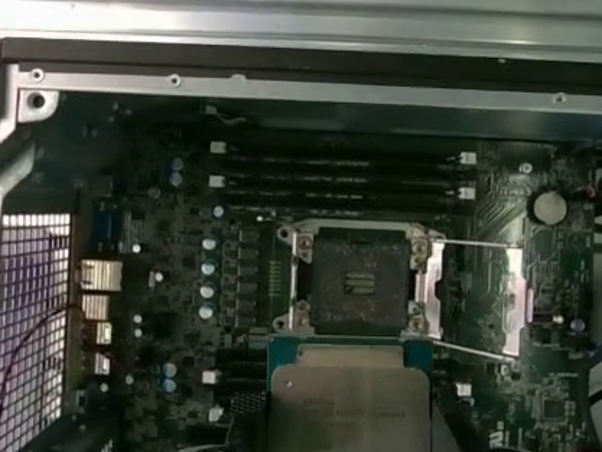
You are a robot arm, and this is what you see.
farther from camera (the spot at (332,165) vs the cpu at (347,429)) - The spot at (332,165)
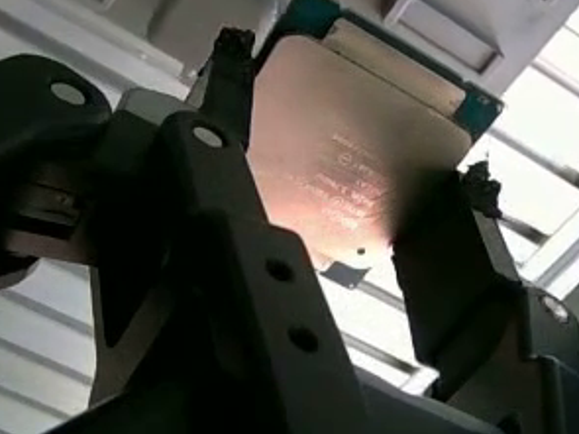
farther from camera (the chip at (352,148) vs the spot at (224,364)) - The chip at (352,148)
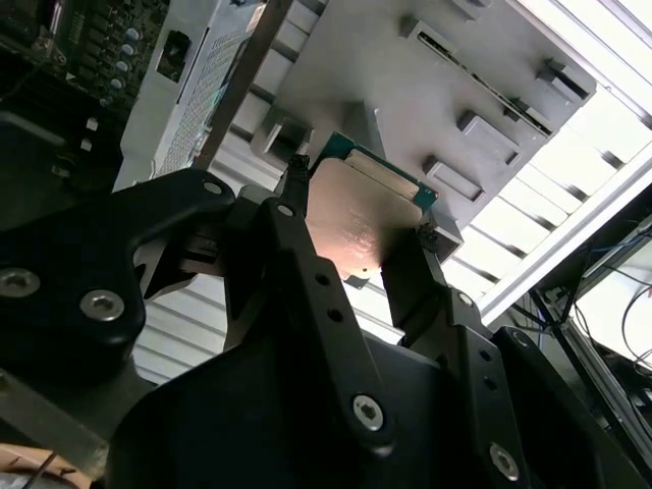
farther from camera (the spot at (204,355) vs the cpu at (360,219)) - The spot at (204,355)
